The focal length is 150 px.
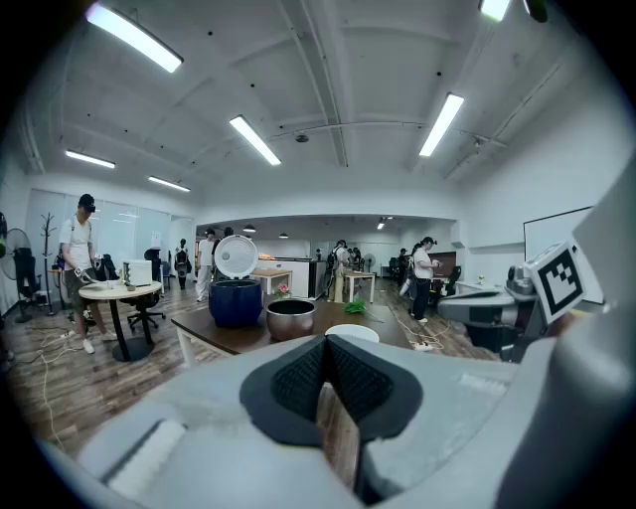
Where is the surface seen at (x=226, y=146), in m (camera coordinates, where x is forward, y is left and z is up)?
(2.738, 2.317, 2.739)

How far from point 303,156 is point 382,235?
3.931m

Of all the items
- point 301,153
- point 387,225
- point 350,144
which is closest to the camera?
point 350,144

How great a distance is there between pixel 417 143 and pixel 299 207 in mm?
2937

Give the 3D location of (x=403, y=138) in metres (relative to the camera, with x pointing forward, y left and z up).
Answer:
(2.150, -1.541, 2.283)

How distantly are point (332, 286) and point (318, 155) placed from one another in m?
3.127

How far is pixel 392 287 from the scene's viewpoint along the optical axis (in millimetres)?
5317

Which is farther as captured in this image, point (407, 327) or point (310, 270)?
point (310, 270)

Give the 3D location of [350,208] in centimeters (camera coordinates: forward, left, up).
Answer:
(326.5, -64.3, 117.1)

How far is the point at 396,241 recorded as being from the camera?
537.0 cm

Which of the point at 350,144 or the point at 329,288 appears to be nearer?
the point at 350,144

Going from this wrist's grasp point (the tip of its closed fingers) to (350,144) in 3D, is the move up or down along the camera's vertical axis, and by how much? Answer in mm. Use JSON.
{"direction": "up", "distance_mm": 2362}

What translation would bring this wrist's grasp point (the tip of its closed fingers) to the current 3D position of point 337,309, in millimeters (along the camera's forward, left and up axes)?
(888, -98, -292)

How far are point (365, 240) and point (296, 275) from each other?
335.3 cm

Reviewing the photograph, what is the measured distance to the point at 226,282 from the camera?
757mm

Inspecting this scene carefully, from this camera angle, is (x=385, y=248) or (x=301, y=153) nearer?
(x=301, y=153)

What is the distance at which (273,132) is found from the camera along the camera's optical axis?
2.459 m

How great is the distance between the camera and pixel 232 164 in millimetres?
3439

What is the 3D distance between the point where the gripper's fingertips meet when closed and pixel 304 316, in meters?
0.469

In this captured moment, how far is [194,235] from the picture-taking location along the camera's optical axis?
4.532 m

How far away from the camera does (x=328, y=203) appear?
11.108 ft

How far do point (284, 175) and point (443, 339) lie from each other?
4744 millimetres

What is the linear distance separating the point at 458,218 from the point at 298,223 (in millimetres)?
5150

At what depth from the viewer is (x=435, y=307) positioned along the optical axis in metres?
2.903

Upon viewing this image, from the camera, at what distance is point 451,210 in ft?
8.734

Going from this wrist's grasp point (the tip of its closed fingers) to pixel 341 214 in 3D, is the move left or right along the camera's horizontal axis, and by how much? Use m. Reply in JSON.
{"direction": "right", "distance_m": 0.436}

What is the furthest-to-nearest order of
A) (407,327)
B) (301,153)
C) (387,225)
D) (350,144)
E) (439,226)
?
(387,225), (439,226), (301,153), (350,144), (407,327)
